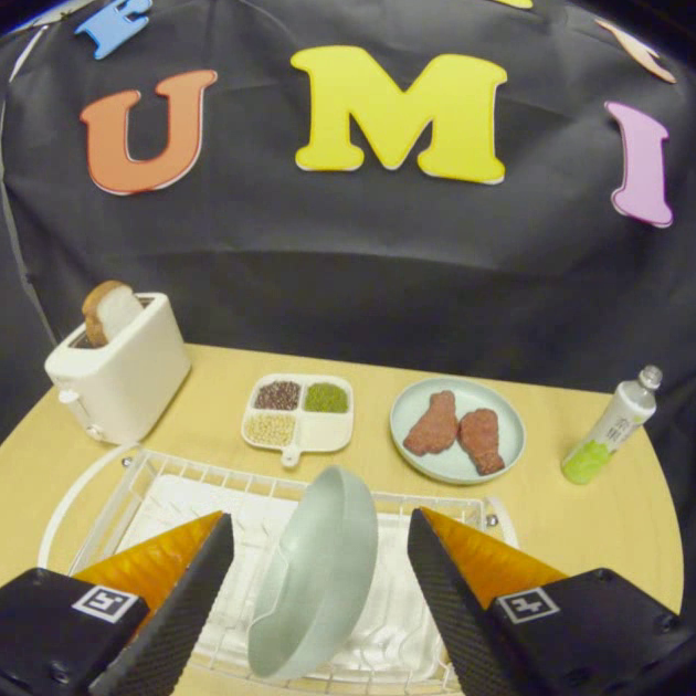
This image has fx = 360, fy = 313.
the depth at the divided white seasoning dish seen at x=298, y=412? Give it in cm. Roughly 51.7 cm from the viewpoint.
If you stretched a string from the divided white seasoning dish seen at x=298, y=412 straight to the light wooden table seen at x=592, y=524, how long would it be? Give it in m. Estimated: 0.478 m.
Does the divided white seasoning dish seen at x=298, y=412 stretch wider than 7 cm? yes
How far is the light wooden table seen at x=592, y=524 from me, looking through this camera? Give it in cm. Its depth is about 34.5 cm.
